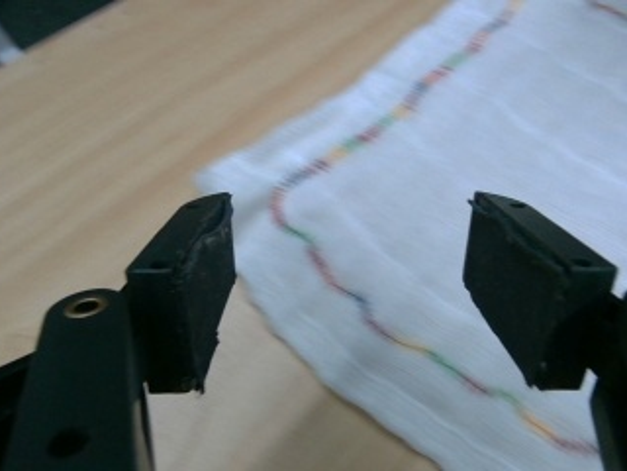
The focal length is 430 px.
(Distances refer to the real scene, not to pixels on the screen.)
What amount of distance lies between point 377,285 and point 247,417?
0.068m

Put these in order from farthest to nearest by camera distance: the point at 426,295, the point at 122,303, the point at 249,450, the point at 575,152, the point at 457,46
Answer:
the point at 457,46 > the point at 575,152 > the point at 426,295 > the point at 249,450 > the point at 122,303

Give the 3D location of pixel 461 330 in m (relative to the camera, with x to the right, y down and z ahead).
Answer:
(0.055, 0.036, 0.157)

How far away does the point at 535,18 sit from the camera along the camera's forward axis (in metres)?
0.245

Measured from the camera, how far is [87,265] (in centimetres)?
18.4

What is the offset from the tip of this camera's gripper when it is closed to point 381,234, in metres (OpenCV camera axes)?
(0.022, 0.004, 0.073)

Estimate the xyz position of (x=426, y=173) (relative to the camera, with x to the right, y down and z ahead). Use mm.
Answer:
(52, -28, 195)

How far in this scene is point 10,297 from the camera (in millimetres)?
179

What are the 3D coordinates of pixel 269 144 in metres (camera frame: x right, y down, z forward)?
(-0.022, -0.045, 0.211)

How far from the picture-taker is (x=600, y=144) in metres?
0.196

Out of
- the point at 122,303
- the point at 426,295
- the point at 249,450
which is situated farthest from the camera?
the point at 426,295

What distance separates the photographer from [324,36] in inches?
9.89

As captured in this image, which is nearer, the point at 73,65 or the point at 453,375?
the point at 453,375

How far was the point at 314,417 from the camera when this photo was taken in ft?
0.481

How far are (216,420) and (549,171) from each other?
0.572 feet

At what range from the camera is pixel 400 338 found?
6.21 inches

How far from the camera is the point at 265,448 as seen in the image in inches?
5.63

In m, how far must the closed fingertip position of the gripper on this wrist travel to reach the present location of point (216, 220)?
0.031

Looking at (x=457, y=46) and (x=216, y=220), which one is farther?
(x=457, y=46)

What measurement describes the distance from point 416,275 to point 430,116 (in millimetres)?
88

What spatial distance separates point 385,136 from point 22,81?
8.39 inches

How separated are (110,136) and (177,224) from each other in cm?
16.1

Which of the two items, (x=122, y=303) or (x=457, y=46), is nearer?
(x=122, y=303)

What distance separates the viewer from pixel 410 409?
145mm

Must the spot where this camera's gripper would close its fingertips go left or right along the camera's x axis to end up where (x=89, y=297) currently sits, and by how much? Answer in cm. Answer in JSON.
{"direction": "left", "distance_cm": 4.6}

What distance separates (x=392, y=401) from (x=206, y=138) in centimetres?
15.1

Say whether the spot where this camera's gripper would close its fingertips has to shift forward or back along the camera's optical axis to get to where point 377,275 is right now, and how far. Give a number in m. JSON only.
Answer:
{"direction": "forward", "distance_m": 0.064}
